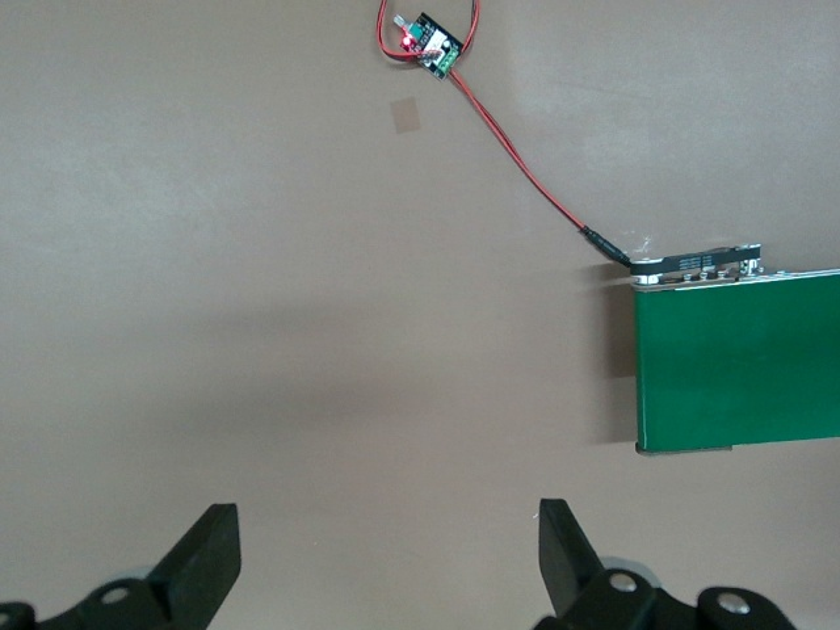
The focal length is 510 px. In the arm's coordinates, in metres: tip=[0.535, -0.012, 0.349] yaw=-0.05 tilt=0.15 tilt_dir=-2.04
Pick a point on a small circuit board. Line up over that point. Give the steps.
Small circuit board: at (427, 38)
Where the gripper would land: (435, 303)
Offset right in the picture: about -0.004 m
Offset up in the picture: about 0.244 m
Picture right, in the arm's axes = (cos(yaw), sin(yaw)) = (cos(-0.05), sin(-0.05)) = (0.999, -0.050)
Picture up, in the arm's axes = (-sin(yaw), cos(yaw)) = (0.050, 0.999)
Move = offset right * picture right + offset up * picture up = -0.004 * (0.999, -0.050) + 0.244 * (0.050, 0.999) = (0.008, 0.244) m
New position = tip + move = (0.535, -0.012) + (0.008, 0.244) = (0.543, 0.232) m
Length of the move = sqrt(0.008^2 + 0.244^2) = 0.244 m
Lined up already (within 0.02 m)? 0.244 >= 0.02, so no
